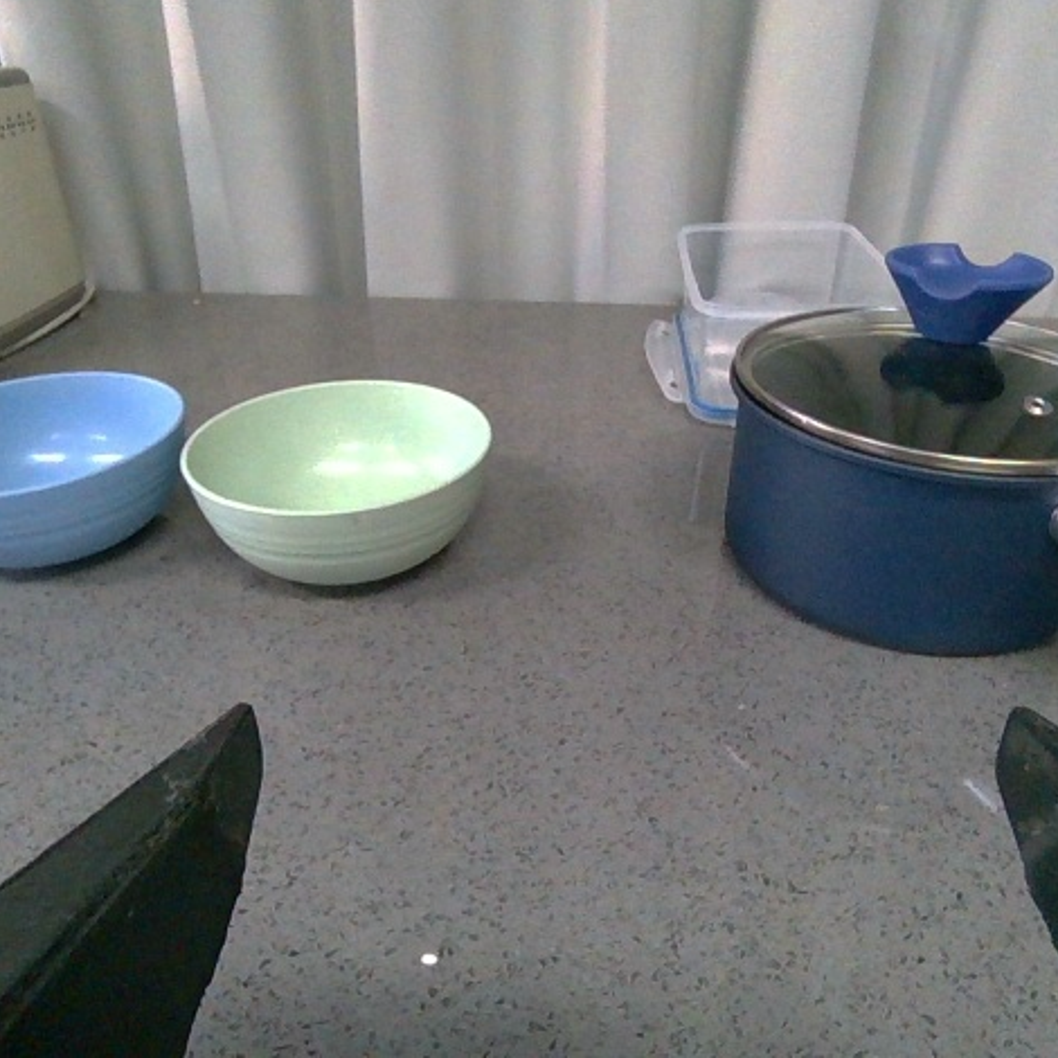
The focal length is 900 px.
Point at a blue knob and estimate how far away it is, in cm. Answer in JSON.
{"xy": [960, 302], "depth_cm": 33.4}
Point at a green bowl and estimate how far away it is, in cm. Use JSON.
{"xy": [345, 482], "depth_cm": 45.1}
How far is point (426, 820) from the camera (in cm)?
28.3
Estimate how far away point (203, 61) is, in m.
0.678
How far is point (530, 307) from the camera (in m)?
0.744
